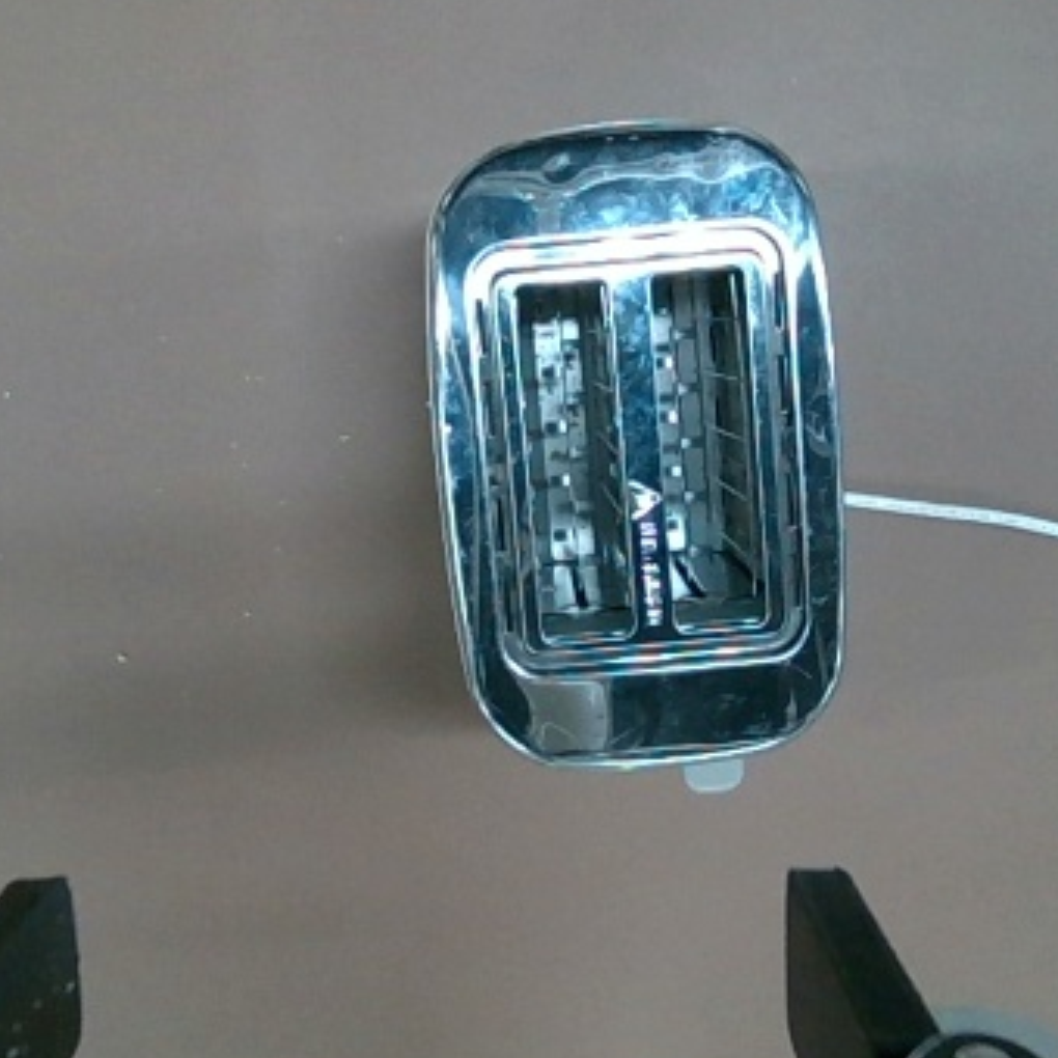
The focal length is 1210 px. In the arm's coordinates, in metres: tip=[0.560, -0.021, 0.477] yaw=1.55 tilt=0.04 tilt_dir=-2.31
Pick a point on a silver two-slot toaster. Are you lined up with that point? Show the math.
Silver two-slot toaster: at (639, 458)
Where the gripper would land: (503, 541)
Error right in the picture ≈ 0.052 m
Error up in the picture ≈ 0.032 m
Picture right, in the arm's axes = (cos(yaw), sin(yaw)) = (cos(1.55), sin(1.55)) = (0.021, 1.000)
Picture up, in the arm's axes = (-sin(yaw), cos(yaw)) = (-1.000, 0.021)
Move = error right · picture right + error up · picture up = 0.052 · (0.021, 1.000) + 0.032 · (-1.000, 0.021) = (-0.031, 0.053) m
Target = tip + move = (0.560, -0.021) + (-0.031, 0.053) = (0.529, 0.032) m
Distance to move = √((-0.031)² + 0.053²) = 0.061 m
Lined up (within 0.02 m)? 0.061 ≥ 0.02, so no
